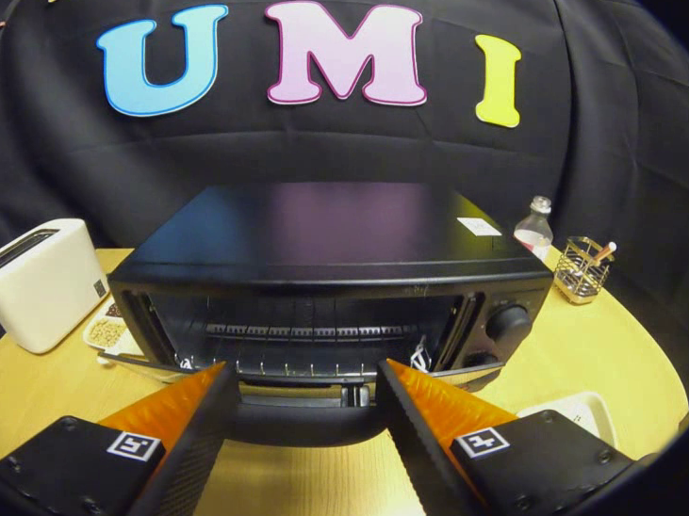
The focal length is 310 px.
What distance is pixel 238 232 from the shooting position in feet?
0.791

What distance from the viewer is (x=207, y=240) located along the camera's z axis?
0.225m

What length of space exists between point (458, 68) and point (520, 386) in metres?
0.769

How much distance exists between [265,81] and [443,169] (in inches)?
19.11

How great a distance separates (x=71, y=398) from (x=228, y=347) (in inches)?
9.37

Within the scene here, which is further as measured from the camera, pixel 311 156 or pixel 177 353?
pixel 311 156

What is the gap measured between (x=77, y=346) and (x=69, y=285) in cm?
10.6

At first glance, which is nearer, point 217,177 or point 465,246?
point 465,246

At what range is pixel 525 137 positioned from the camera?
0.720 m

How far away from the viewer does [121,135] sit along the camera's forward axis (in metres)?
0.510

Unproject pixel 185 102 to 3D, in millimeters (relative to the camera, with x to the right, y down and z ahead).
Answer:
(-330, -385, 516)

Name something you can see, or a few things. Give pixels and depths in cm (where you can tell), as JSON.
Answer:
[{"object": "white dish", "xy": [578, 411]}, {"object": "round black knob", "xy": [510, 322], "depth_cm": 20.2}, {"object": "small white tray", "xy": [106, 332], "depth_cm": 31.9}, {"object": "white boxy toaster", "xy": [41, 282], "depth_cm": 26.1}, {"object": "small white sticker", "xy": [479, 226], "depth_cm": 26.5}, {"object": "black toaster oven", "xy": [335, 274], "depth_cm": 18.9}]

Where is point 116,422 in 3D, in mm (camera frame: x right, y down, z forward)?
(-75, 67, 69)

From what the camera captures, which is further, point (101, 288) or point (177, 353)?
point (101, 288)

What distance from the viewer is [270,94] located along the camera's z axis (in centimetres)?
55.3

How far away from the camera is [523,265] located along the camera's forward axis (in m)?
0.204

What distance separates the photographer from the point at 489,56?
579mm

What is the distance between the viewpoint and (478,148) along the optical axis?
71.2cm
